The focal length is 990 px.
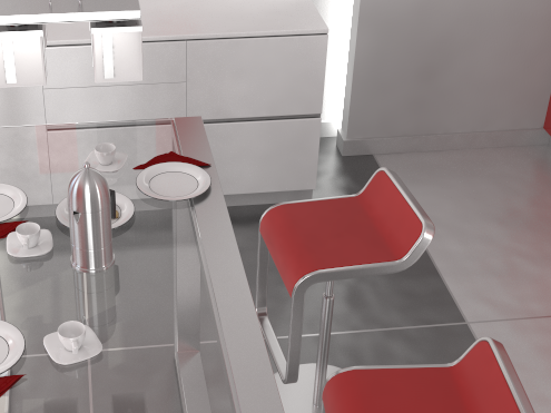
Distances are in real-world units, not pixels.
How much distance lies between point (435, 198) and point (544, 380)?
1.27 m

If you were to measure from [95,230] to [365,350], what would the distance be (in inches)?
66.2

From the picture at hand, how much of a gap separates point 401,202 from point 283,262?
0.42 m

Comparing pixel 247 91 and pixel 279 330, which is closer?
pixel 279 330

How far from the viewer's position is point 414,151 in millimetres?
5128

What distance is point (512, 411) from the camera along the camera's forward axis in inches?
92.4

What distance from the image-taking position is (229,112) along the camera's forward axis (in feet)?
14.1

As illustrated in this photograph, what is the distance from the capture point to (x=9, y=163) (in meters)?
2.88

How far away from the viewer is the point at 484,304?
4.07 m

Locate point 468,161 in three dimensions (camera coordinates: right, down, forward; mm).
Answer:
(964, -223, 5064)

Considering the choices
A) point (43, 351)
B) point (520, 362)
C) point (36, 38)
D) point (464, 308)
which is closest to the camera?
point (36, 38)

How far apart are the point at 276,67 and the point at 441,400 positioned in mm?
2070

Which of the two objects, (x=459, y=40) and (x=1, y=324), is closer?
(x=1, y=324)

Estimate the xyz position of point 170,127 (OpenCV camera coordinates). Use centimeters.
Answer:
(-33, -25, 311)

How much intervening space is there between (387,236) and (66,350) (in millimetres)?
1250

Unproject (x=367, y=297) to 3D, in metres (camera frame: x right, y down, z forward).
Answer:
(0.37, 0.37, 4.06)

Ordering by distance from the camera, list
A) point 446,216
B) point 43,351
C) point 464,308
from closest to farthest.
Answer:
point 43,351 < point 464,308 < point 446,216

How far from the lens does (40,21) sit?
6.38 ft

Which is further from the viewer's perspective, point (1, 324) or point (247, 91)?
point (247, 91)

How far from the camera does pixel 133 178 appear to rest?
2832 mm

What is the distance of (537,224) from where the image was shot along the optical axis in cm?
460

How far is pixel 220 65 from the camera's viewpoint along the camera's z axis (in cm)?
416

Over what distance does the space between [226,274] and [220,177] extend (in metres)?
2.02
